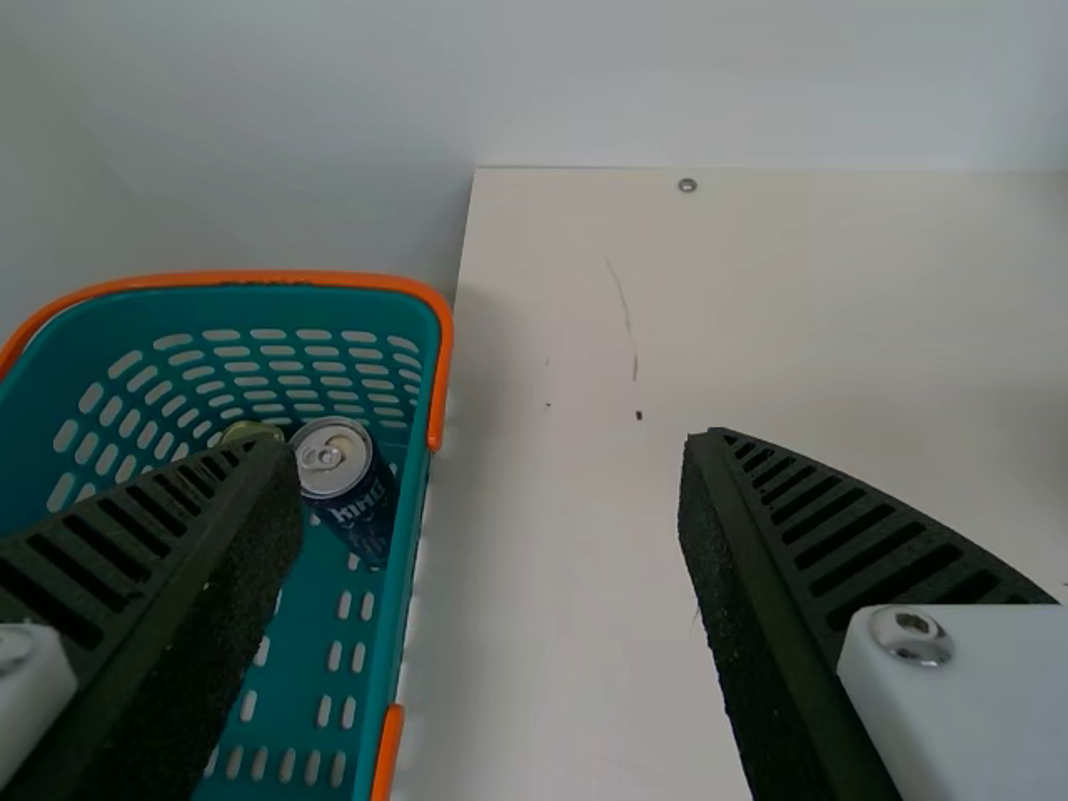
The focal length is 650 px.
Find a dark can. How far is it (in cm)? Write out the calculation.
Pixel: (346, 479)
Edges: (315, 512), (389, 469)
Apparent span = sqrt((389 - 315)**2 + (512 - 469)**2) = 86 px
True span ~ 5.1 cm
Distance from the camera = focal length * true span / apparent span = 650 * 5.1 / 86 = 38.5 cm
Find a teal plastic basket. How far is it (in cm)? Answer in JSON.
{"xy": [130, 382], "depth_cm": 45.2}
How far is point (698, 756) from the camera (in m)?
0.32
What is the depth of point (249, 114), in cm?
49.3
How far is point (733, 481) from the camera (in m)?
0.10
